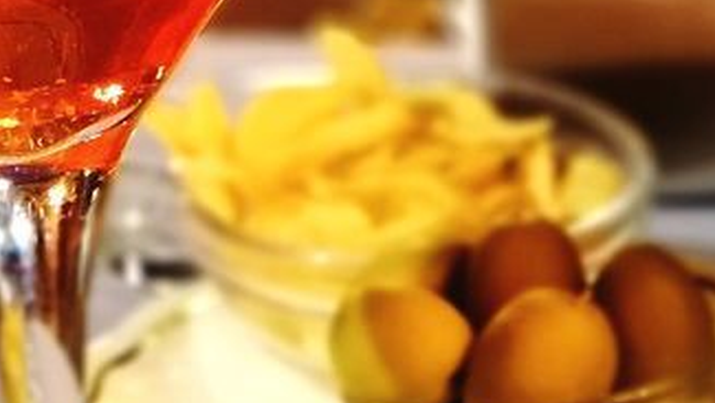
What's the distance to the small glass bowl at pixel 344,271 from the camera position, in m? Close to 0.530 m.
Report the longest visible dimension of the small glass bowl at pixel 344,271. (in m) I'd say 0.084 m.
